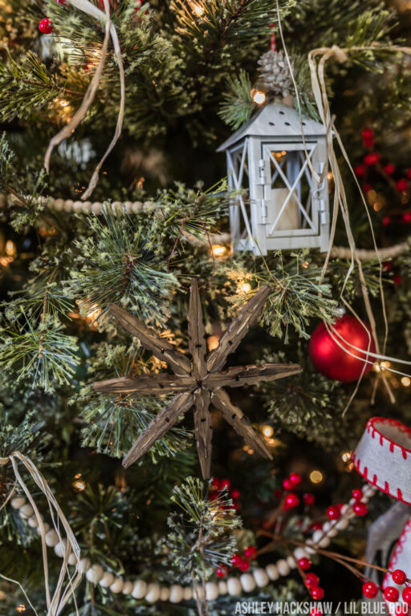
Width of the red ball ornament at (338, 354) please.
6.1 centimetres
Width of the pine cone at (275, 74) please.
2.7 centimetres
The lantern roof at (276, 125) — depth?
Roughly 43.2 centimetres from the viewpoint.
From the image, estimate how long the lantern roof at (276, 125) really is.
Approximately 8.6 centimetres.
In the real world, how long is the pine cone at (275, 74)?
Maybe 4.0 centimetres.
